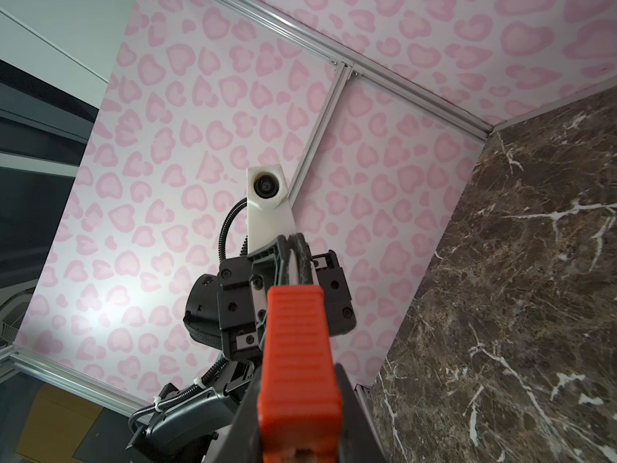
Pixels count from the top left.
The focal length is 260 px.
The padlock at <297, 361> lies at roughly 0.073 metres from the camera.
The distance of point <48, 354> from the padlock at <297, 361> is about 0.987 metres.
The camera depth at point <278, 386> is 0.067 metres.
Checking point <48, 354> against point <284, 448>, the one with less depth is point <284, 448>.
